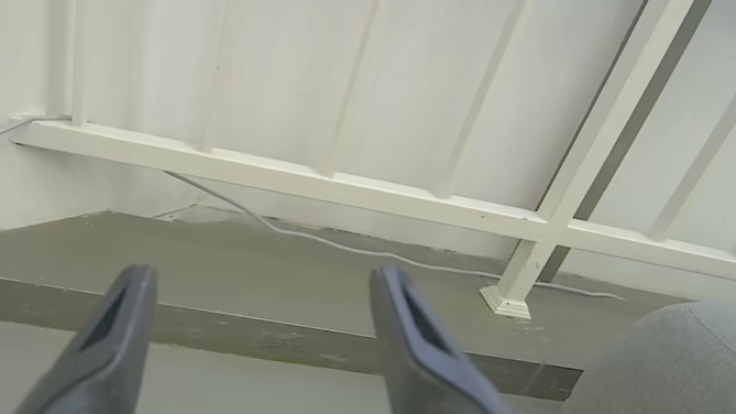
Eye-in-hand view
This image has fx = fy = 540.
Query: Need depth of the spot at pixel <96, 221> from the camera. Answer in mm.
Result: 831 millimetres from the camera.
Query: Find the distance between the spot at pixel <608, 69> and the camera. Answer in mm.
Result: It's about 991 millimetres away.
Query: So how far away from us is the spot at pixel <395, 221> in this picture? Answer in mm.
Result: Depth: 1101 millimetres.
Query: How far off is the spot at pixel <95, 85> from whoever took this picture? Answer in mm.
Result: The spot at pixel <95, 85> sits about 741 millimetres away.
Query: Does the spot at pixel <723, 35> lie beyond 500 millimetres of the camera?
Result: yes
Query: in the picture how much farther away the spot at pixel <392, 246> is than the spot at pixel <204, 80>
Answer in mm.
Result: Approximately 222 millimetres.
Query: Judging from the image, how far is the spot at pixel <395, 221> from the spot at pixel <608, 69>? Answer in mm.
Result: 430 millimetres or so.
